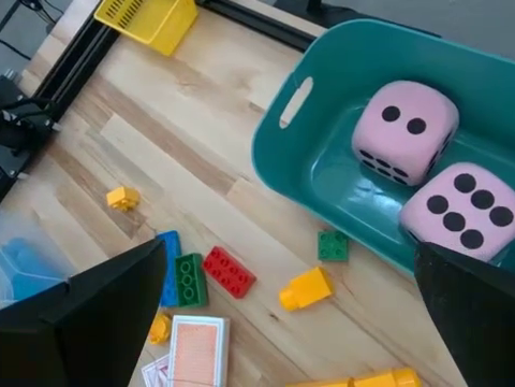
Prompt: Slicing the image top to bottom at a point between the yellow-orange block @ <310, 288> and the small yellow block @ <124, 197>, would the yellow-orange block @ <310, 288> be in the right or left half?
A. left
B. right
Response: B. right

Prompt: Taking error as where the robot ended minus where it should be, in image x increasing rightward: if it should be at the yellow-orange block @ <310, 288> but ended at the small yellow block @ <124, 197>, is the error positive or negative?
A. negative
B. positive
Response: A. negative

